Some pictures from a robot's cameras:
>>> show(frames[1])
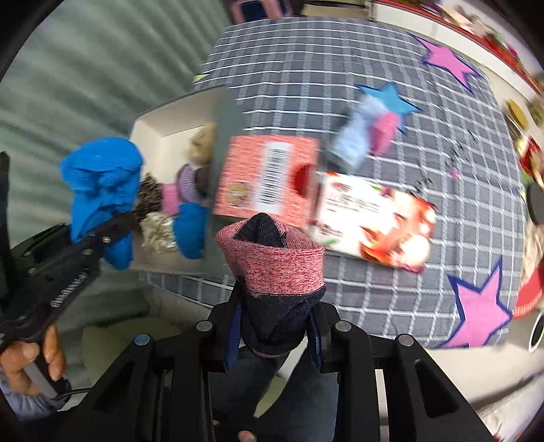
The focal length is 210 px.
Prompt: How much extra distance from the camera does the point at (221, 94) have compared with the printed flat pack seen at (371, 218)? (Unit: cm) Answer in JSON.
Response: {"estimate_cm": 5.3}

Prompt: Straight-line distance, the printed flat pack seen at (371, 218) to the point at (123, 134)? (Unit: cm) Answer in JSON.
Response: {"estimate_cm": 92.5}

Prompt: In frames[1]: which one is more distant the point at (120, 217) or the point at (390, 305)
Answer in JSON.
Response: {"estimate": "point at (390, 305)"}

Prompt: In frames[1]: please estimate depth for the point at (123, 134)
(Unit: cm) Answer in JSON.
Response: {"estimate_cm": 63.4}

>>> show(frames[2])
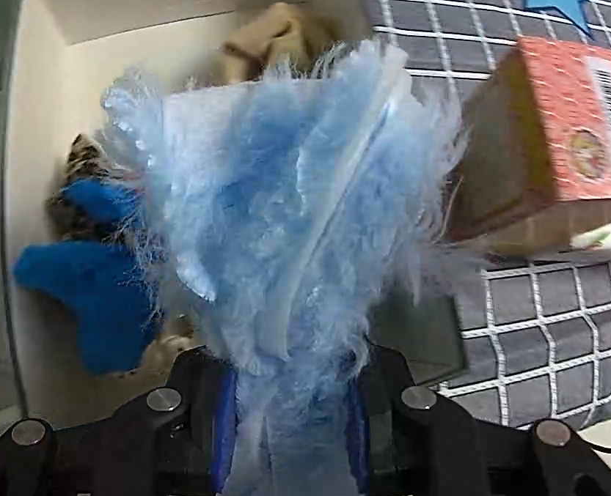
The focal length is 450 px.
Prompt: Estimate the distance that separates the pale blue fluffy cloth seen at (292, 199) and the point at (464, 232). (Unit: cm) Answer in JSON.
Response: {"estimate_cm": 18.7}

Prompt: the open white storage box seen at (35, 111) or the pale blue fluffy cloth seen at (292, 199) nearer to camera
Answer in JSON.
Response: {"estimate": "pale blue fluffy cloth"}

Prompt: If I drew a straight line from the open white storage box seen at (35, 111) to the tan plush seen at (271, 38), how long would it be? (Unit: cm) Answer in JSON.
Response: {"estimate_cm": 15.2}

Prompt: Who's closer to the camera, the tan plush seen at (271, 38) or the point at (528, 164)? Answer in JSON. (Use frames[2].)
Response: {"estimate": "point at (528, 164)"}

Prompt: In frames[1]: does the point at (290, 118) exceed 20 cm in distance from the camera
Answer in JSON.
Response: {"estimate": true}

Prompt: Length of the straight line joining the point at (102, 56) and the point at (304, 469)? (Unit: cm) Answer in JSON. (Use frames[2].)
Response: {"estimate_cm": 31.9}

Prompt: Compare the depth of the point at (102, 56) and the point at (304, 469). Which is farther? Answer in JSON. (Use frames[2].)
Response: {"estimate": "point at (102, 56)"}

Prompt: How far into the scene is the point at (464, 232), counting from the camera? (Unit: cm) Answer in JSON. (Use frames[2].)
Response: {"estimate_cm": 24.4}

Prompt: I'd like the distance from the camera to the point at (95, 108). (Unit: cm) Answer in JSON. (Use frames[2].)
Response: {"estimate_cm": 29.1}

